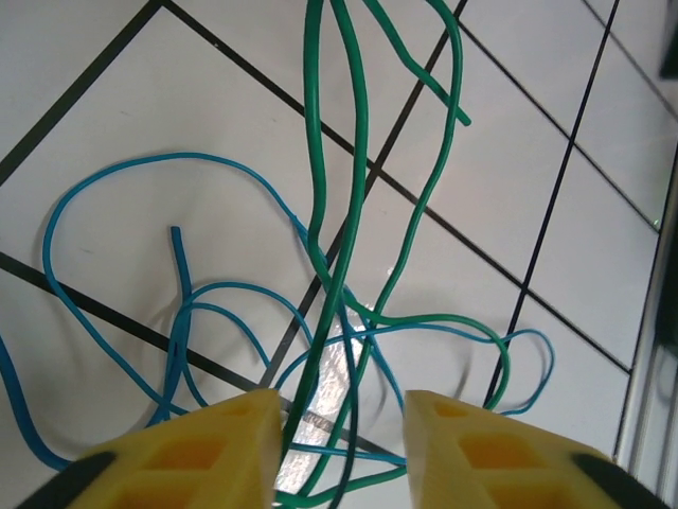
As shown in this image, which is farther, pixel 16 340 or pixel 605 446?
pixel 605 446

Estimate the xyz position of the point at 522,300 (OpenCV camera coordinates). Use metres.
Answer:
(0.093, 0.022, 0.209)

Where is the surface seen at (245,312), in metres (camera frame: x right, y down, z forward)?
(-0.032, 0.019, 0.145)

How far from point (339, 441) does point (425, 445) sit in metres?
0.084

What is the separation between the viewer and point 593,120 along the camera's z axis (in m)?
0.257

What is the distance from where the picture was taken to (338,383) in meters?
0.158

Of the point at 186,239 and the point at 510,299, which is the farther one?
the point at 510,299

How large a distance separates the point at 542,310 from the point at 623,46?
8.11 inches

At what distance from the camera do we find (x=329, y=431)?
154mm

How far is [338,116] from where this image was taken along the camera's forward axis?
0.564ft

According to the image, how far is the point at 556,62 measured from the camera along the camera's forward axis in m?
0.246

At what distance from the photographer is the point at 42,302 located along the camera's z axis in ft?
0.390

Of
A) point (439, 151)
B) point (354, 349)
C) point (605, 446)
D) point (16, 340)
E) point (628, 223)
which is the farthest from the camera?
point (628, 223)

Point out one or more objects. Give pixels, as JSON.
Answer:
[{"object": "green cable", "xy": [360, 160]}, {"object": "blue cable", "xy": [105, 173]}]

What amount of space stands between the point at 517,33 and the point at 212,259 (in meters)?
0.211

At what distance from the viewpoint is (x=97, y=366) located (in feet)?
0.404

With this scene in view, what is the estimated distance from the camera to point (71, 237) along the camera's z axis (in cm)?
12.4

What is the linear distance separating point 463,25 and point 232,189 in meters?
0.153
